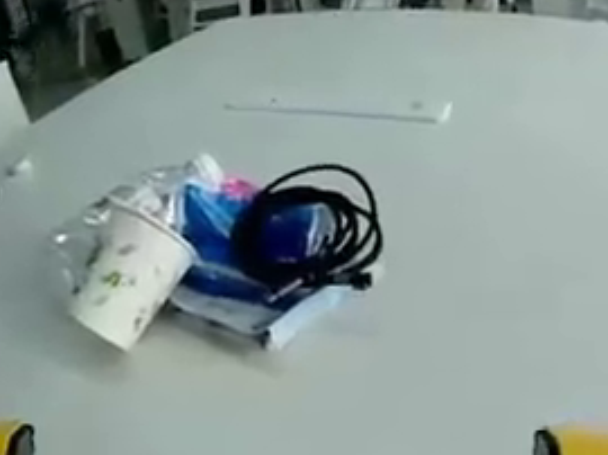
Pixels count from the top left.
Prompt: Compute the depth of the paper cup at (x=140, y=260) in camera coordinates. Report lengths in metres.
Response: 0.292 metres

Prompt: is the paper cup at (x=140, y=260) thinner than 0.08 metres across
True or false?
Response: True

